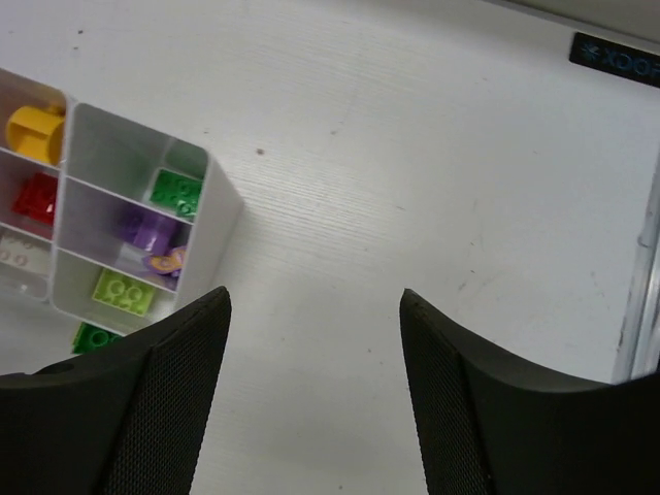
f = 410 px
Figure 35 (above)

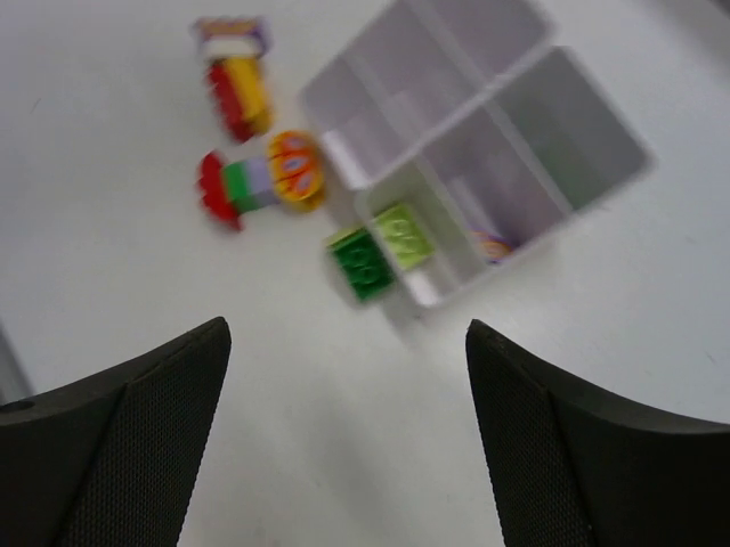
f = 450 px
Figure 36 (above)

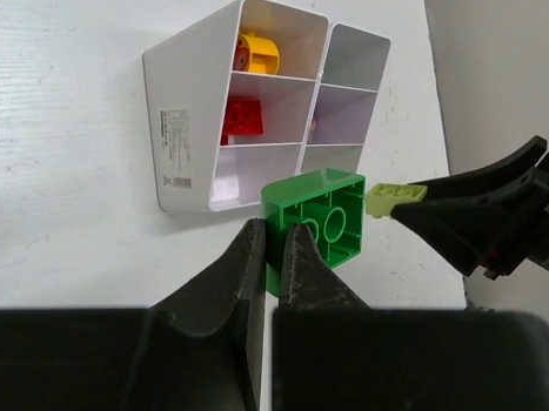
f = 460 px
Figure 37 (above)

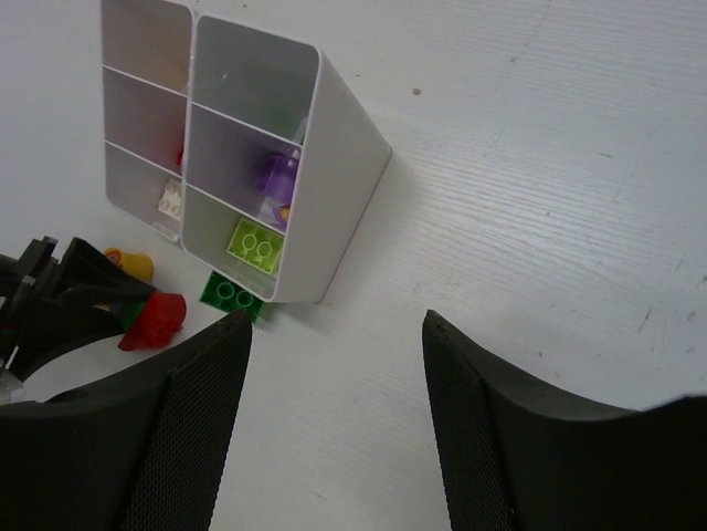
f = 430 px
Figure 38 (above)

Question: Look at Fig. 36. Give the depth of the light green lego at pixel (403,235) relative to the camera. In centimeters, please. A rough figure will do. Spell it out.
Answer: Thirty-six centimetres.

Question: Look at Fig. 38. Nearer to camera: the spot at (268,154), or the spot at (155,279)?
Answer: The spot at (268,154).

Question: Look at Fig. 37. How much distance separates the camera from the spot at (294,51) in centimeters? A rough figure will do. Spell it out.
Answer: Thirty-nine centimetres.

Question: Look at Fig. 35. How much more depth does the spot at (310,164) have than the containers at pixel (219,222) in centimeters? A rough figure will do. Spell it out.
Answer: Seven centimetres.

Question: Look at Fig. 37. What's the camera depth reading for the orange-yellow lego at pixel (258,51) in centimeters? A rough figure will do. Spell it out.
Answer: Thirty-six centimetres.

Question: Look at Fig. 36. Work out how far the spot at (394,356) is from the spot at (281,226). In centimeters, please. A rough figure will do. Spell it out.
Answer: Fifteen centimetres.

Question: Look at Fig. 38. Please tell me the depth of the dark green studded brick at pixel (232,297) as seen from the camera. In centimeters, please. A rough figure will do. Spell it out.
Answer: Thirty-five centimetres.

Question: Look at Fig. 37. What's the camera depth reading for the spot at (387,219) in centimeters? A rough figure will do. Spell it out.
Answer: Sixty-six centimetres.

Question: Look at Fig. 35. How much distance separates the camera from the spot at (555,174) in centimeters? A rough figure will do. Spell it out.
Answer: Forty centimetres.

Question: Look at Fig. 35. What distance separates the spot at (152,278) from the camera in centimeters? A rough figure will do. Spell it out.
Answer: Thirty-one centimetres.

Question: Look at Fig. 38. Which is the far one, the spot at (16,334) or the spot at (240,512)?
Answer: The spot at (240,512).

